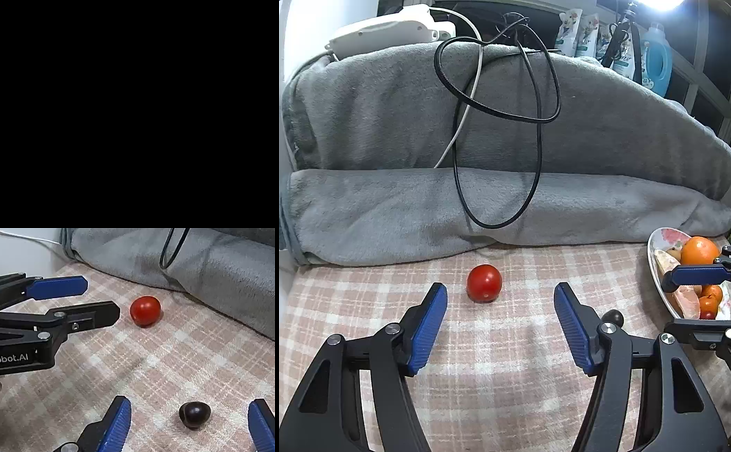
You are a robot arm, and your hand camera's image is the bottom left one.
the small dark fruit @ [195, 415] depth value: 17.2cm.
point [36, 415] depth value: 23.2cm.
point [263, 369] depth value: 19.5cm.
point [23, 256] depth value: 37.2cm.
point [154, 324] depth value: 26.4cm.
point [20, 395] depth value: 25.3cm.
